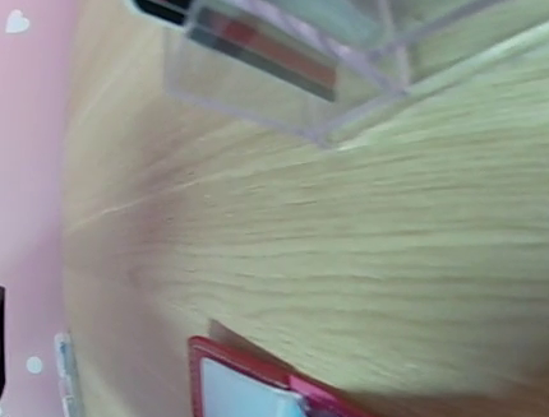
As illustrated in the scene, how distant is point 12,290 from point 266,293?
569 millimetres

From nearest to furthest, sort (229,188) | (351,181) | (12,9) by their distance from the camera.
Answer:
(351,181) < (229,188) < (12,9)

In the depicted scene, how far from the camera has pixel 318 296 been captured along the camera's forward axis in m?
0.129

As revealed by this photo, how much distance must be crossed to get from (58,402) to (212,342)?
0.554m

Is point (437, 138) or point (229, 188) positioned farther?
point (229, 188)

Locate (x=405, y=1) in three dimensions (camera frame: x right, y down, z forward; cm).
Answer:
(2.5, -4.1, 9.8)

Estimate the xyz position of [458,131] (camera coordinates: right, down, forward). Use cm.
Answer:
(3.2, -1.4, 9.1)

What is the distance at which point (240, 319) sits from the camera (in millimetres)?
167

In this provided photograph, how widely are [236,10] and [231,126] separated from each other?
0.323 feet

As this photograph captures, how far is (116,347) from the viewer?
0.330 m

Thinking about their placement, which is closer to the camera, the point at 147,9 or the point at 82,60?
the point at 147,9

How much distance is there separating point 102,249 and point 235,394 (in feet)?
0.755

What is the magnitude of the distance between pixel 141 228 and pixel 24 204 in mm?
429

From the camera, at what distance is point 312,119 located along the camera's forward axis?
0.121m

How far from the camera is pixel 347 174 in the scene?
0.120m

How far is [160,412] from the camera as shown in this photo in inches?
9.73

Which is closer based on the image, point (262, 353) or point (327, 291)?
point (327, 291)

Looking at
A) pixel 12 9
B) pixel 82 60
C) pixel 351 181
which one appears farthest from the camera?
pixel 12 9

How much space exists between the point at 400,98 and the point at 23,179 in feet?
2.033

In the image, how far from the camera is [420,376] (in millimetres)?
98

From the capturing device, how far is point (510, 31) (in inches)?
3.17

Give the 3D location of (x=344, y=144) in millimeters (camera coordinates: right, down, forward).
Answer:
(16, -15, 122)

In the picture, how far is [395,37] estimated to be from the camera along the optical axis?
0.101 meters
